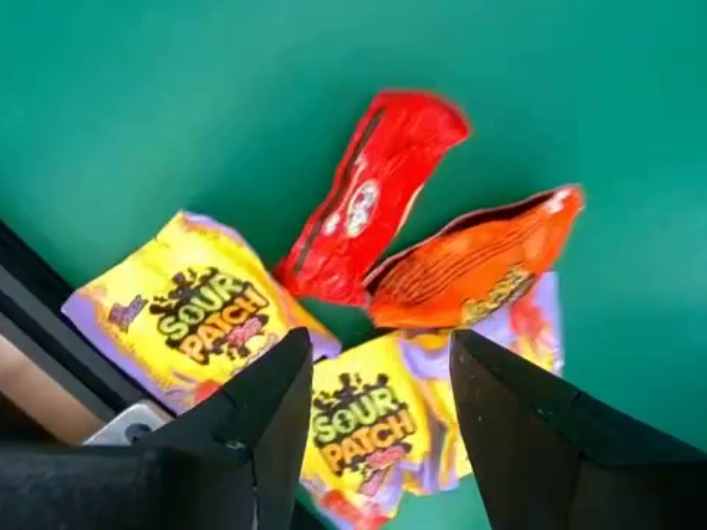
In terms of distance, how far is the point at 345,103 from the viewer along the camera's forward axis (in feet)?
0.553

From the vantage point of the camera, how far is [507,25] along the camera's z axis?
16.9 centimetres

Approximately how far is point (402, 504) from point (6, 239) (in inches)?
7.86

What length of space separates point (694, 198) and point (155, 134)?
0.210 metres

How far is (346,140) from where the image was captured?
0.566 feet

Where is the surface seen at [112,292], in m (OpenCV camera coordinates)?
(-0.085, 0.010, 0.162)

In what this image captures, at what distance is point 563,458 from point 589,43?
0.164 m

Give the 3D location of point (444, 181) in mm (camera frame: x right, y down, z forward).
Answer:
(34, -31, 182)

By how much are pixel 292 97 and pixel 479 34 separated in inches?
2.70

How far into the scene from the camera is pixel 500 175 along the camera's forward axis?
185mm

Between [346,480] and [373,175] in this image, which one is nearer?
[373,175]

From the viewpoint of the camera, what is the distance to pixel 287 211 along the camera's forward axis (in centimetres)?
17.7

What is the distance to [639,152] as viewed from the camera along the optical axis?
19.0 cm

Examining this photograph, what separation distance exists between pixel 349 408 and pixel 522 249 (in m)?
0.087

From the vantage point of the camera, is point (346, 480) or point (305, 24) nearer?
point (305, 24)

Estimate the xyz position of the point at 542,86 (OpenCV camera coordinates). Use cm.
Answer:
(6.8, -6.5, 17.7)

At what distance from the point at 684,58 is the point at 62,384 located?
25.6 centimetres

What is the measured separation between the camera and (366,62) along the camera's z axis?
166 mm

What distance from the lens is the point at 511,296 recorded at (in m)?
0.176

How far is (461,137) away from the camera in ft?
0.520
